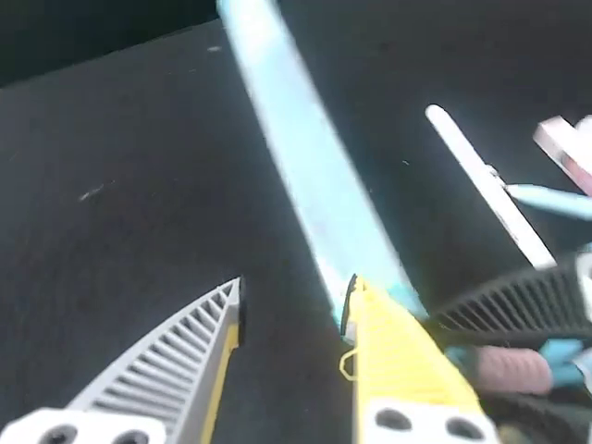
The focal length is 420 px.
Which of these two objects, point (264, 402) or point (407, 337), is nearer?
point (407, 337)

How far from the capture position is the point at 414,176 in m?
0.305

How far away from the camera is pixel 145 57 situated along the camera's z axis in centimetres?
48.2

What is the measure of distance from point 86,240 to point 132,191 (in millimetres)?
55

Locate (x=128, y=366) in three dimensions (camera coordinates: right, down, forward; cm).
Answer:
(-3.2, 3.1, 8.6)

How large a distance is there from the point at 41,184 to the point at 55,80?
0.167 m

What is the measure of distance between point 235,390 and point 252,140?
0.205m

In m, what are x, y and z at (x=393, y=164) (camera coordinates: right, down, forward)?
(0.081, -0.039, 0.315)

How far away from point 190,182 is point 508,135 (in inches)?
9.85

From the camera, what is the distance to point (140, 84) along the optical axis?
0.457 metres

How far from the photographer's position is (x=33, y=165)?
43.0 cm

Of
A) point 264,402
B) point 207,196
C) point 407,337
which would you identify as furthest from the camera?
point 207,196

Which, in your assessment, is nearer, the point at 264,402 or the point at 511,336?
the point at 511,336

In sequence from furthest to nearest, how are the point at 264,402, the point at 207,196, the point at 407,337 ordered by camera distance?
the point at 207,196 > the point at 264,402 > the point at 407,337

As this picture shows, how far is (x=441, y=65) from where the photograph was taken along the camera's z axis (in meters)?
0.357

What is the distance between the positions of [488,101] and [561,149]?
70mm

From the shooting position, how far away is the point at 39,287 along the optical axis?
0.343 meters

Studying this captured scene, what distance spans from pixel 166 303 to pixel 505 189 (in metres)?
0.246

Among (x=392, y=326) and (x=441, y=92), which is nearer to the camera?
(x=392, y=326)

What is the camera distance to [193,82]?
0.434 metres

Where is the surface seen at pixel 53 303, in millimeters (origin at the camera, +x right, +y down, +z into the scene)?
(-182, 68, 330)

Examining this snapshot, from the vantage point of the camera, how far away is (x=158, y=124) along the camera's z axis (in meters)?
0.413

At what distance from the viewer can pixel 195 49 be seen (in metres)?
0.465
